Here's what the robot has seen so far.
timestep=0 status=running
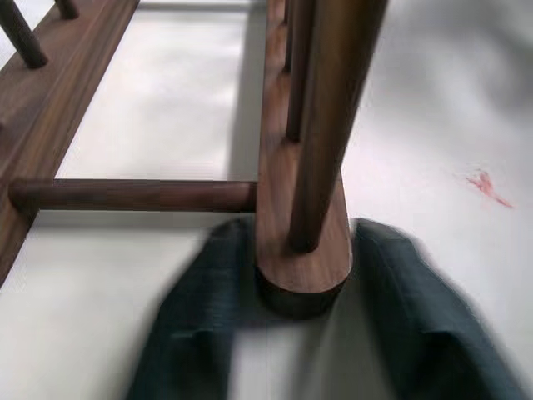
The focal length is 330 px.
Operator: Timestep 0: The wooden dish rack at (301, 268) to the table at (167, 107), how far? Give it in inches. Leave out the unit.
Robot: 3.7
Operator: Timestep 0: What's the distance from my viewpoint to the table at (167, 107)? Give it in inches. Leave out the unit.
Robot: 5.5
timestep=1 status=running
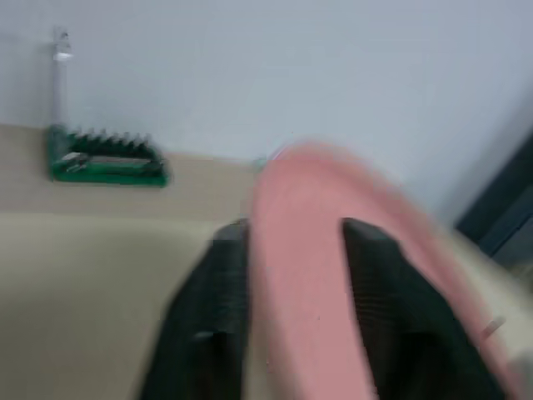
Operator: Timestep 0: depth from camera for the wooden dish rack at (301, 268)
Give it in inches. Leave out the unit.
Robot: 3.3
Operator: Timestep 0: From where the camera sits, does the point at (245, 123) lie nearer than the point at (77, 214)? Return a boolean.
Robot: False
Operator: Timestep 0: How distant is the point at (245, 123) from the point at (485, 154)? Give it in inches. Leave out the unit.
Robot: 3.7
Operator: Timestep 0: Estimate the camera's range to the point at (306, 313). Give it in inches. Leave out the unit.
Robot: 3.4
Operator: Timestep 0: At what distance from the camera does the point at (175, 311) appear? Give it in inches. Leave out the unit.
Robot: 2.7
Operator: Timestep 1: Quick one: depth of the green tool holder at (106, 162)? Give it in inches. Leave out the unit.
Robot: 17.9
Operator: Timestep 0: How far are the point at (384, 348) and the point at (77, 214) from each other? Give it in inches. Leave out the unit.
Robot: 3.9
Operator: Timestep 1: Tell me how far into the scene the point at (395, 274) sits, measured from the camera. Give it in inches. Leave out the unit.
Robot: 2.8
